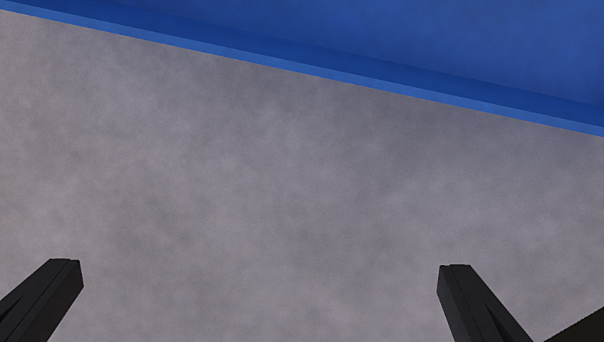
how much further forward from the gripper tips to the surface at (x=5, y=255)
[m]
0.163 m

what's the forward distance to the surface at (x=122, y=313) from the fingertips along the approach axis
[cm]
16.0 cm

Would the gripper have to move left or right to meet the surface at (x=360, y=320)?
right

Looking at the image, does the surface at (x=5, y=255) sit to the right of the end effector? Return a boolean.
false

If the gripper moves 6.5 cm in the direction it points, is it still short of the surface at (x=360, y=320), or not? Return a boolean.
true

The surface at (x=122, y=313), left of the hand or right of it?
left

